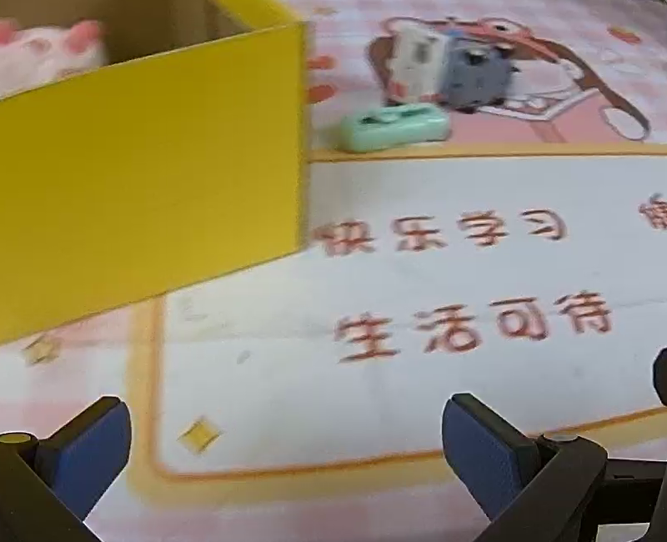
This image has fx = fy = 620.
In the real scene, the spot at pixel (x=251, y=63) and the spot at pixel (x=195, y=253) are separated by 9.0 centimeters, point to point.
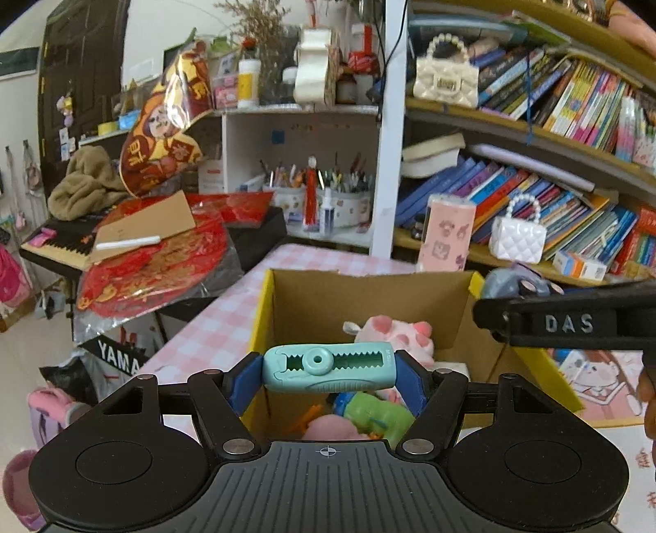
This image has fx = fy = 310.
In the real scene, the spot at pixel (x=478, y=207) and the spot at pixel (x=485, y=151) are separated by 13.1 centimeters, point to point.
